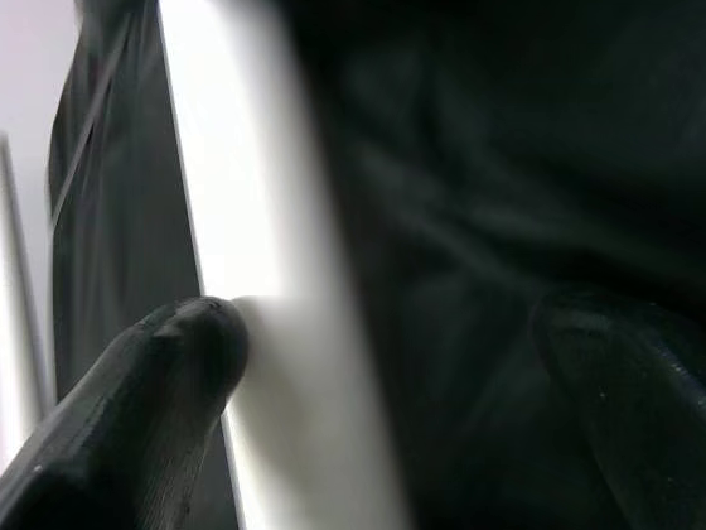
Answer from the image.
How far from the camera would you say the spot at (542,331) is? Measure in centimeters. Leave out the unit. 9.5
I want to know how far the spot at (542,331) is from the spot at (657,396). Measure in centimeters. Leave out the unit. 3.0
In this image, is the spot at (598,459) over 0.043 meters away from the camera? yes
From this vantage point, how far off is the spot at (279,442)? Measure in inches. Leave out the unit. 4.0
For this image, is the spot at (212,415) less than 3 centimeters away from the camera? no
